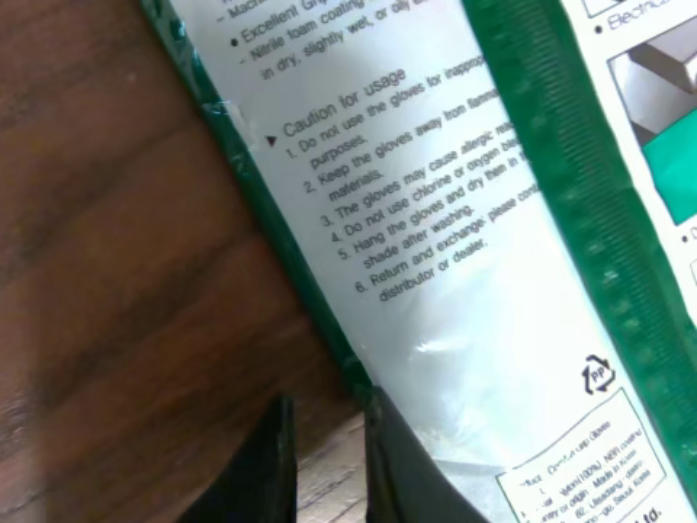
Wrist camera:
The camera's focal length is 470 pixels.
Operator: What's the range from the camera to point [401, 63]? Round it. Tell me briefly.
Robot: Roughly 4 in.
Operator: I want to know how far point [131, 23] is from the camera. Round it. Tell me briefly.
Robot: That's 4 in.
Operator: how far is point [401, 63] from point [468, 185] in real life
Round it. Tell me briefly.
Robot: I get 1 in.
Operator: What distance separates point [131, 23] from point [585, 54]? Round it. Tell me briefly.
Robot: Estimated: 4 in.
Operator: What is the depth value of point [585, 54]? Round it. Tell me briefly.
Robot: It's roughly 4 in from the lens.
Operator: Where along the depth axis is point [468, 185], counting from the camera? Round it. Tell me briefly.
Robot: Close to 4 in.
Operator: Q: distance between point [494, 496] and point [38, 74]? Round it. Tell me briefly.
Robot: It's about 5 in.
Operator: More than 2 in between the camera and point [38, 74]? Reply YES or NO.
Robot: YES
